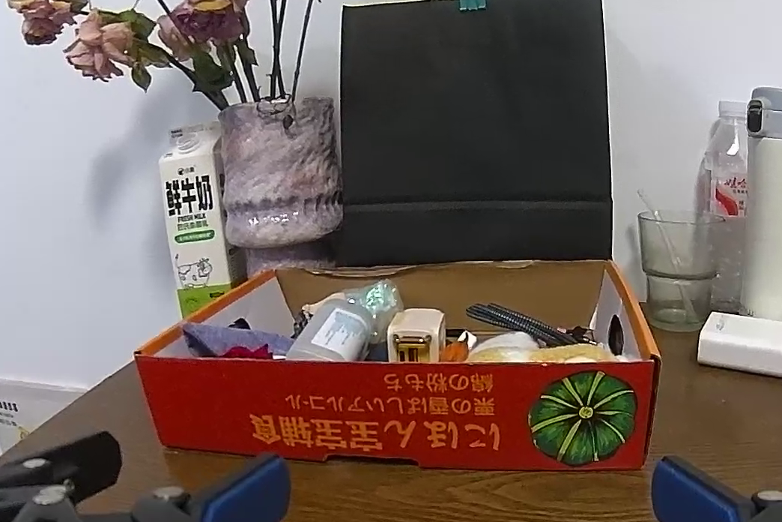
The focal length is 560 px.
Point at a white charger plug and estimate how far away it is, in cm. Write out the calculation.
Location: (412, 337)
Endpoints: (386, 335), (445, 335)
Apparent size = 445 - 386 = 59 px
Physical size ≈ 3.7 cm
Distance from the camera = focal length * physical size / apparent size = 560 * 3.7 / 59 = 35.1 cm
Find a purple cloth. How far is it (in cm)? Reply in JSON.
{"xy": [232, 342], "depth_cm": 38.9}
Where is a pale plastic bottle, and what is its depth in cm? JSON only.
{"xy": [329, 334], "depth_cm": 35.5}
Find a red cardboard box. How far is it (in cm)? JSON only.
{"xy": [396, 409], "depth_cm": 30.8}
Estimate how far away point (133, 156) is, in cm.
65.8
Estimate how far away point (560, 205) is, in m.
0.49
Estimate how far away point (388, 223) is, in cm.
52.2
